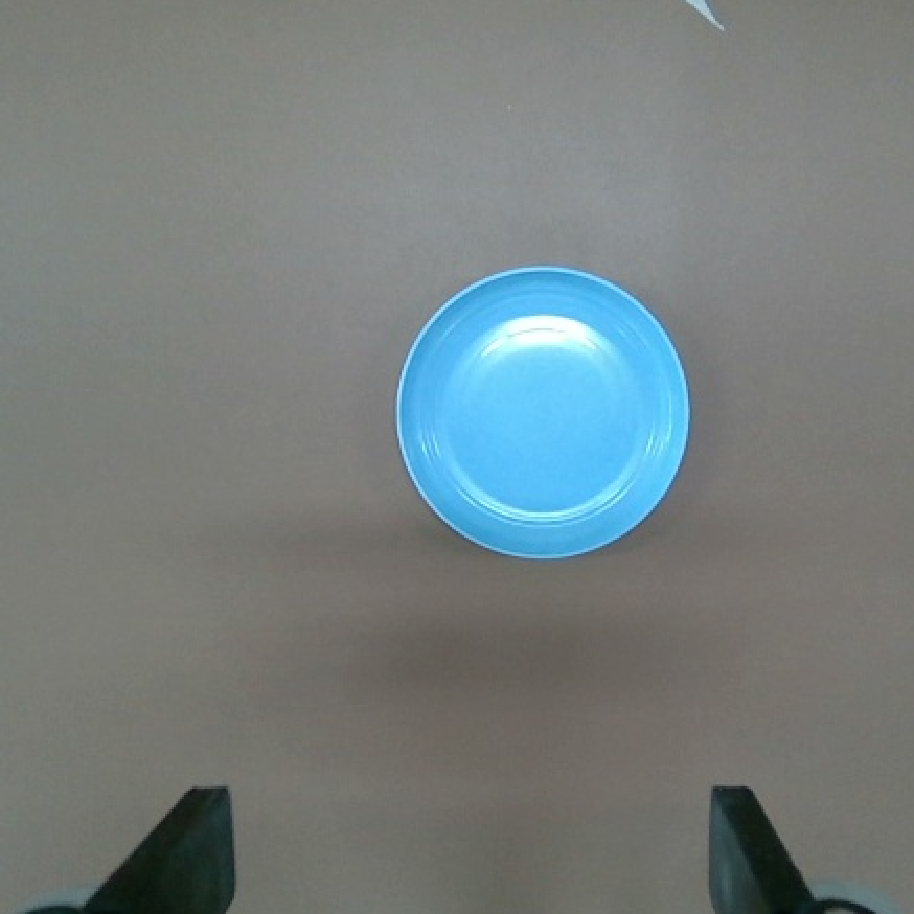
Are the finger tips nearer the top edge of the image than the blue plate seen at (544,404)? No.
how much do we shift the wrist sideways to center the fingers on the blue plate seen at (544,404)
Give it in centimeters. Around 2.3 centimeters to the right.
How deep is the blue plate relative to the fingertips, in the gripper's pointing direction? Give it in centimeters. Still 41.1 centimeters.
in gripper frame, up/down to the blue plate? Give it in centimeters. Just 9.2 centimeters up.
